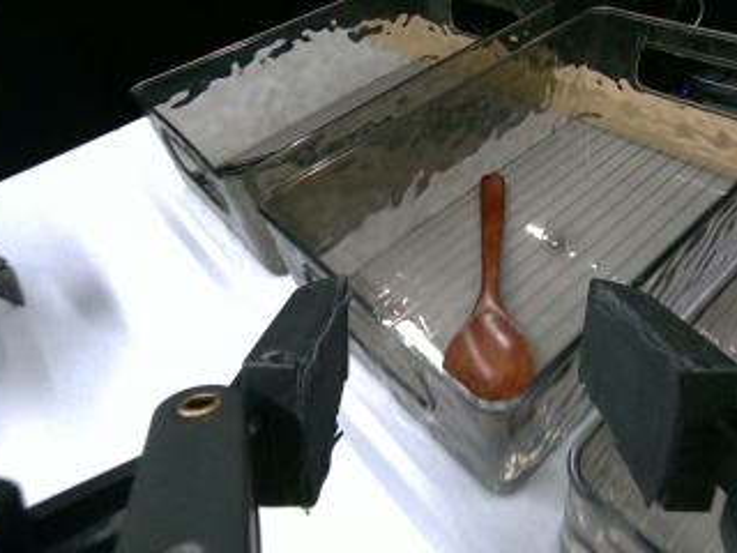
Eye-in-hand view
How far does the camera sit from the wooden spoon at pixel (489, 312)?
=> Depth: 23.8 cm.
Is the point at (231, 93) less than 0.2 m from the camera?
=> no
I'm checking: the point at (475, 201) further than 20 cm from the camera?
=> yes
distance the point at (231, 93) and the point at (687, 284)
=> Around 34.0 cm, point to point.
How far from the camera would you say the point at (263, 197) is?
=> Around 26.8 cm.
